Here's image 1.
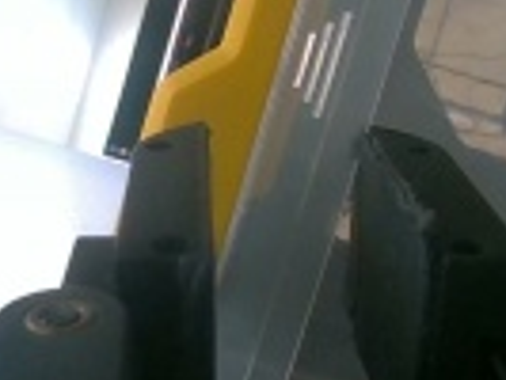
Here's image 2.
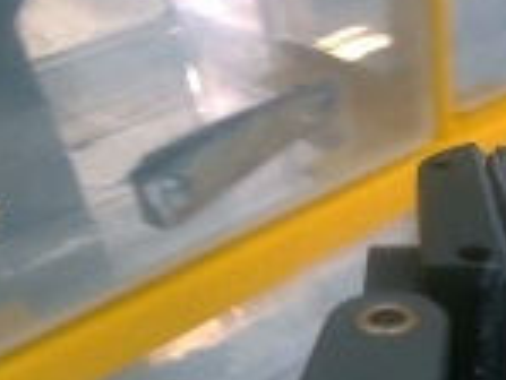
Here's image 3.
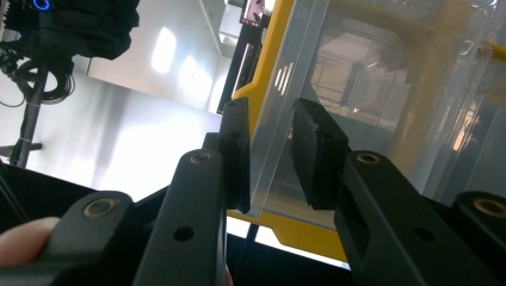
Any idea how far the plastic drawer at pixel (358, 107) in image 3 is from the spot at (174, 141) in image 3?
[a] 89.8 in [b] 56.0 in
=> b
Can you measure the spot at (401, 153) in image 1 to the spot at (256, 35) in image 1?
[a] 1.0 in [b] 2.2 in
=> a
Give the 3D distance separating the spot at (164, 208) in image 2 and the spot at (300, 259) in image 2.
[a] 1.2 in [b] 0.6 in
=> a
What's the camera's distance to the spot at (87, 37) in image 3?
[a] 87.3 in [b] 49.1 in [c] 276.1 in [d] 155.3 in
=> b
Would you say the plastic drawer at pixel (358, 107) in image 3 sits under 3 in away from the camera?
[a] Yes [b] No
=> b
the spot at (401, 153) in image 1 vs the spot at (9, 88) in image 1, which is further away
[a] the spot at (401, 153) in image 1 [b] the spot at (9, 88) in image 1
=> b
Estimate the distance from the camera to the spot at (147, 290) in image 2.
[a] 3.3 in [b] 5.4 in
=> b
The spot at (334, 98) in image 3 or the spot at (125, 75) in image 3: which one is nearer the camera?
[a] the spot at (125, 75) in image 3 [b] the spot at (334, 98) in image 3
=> b
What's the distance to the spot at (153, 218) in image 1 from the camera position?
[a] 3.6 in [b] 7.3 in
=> a
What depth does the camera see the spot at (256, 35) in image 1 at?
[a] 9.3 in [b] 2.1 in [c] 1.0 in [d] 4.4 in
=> d
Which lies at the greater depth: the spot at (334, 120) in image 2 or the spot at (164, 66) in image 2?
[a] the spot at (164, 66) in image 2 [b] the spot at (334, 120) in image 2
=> b
